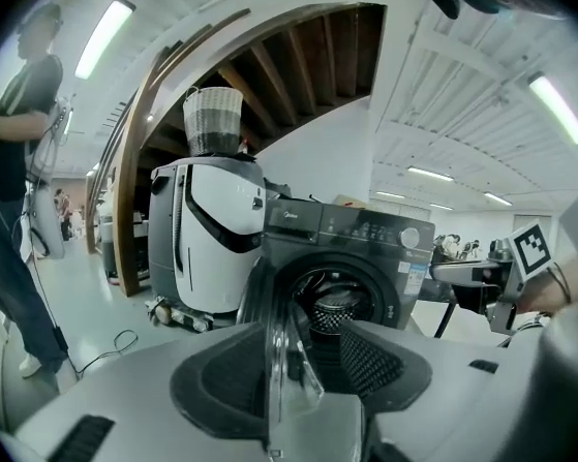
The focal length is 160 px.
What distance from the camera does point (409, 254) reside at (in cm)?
41.0

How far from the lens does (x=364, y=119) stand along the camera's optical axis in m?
1.66

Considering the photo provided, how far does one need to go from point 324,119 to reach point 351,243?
6.390 ft

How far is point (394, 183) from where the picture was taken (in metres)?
4.42

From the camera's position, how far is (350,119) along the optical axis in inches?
66.45

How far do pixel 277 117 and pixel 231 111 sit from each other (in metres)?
1.06

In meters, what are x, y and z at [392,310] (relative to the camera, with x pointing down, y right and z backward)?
(0.273, 0.358, -0.434)

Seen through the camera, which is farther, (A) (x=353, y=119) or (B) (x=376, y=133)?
(B) (x=376, y=133)

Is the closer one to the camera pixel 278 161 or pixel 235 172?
pixel 235 172

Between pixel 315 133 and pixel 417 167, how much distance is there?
3.08 metres

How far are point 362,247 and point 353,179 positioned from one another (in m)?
1.63

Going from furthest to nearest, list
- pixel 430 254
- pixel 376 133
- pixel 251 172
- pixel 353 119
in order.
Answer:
1. pixel 376 133
2. pixel 353 119
3. pixel 251 172
4. pixel 430 254

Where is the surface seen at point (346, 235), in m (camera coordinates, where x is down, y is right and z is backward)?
(0.011, 0.179, -0.464)

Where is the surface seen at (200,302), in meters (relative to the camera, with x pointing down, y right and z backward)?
(0.377, -0.488, -0.740)

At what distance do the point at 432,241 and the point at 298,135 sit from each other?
1931mm

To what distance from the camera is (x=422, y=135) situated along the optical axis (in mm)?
1995

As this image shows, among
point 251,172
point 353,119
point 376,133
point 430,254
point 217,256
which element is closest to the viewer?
point 430,254

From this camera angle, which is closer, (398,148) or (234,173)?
(234,173)

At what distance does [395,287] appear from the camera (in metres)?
0.42

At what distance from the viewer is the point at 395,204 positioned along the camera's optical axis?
16.135 feet

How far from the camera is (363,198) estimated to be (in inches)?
73.89

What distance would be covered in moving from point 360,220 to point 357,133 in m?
1.85

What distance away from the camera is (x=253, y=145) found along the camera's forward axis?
1.83 m
